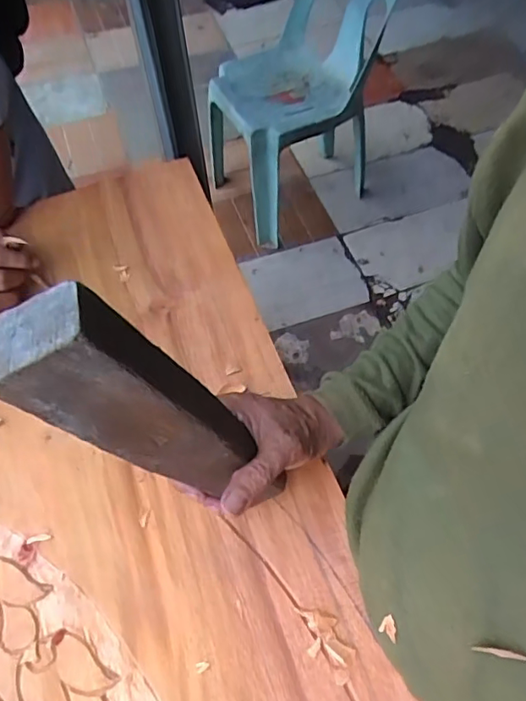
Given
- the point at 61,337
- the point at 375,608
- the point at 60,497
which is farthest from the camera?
the point at 60,497

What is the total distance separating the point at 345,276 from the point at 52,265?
4.156 feet

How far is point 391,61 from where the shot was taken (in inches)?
92.16

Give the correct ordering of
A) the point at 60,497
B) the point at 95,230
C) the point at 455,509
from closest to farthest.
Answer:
1. the point at 455,509
2. the point at 60,497
3. the point at 95,230

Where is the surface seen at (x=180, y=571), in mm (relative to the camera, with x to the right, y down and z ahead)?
(-70, 188, 447)

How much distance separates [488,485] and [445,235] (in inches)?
68.60

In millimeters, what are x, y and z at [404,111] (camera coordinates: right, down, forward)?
(578, -968, 2224)

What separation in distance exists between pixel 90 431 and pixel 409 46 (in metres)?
2.610

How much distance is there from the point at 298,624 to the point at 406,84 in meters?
2.552

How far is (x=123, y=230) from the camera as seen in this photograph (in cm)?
68.7

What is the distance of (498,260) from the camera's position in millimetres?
284

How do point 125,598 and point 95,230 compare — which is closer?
point 125,598

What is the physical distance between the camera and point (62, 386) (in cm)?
25.8

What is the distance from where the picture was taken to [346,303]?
68.05 inches

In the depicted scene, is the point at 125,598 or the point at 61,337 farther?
the point at 125,598

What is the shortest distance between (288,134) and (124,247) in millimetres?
1059

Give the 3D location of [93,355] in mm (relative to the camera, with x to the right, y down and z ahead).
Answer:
(-76, 3, 246)

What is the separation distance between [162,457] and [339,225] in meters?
1.648

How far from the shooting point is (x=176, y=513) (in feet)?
1.557

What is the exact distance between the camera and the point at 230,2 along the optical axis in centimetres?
242.9

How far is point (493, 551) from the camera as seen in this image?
0.923ft

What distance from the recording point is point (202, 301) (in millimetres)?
603

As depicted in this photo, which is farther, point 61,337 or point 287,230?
point 287,230
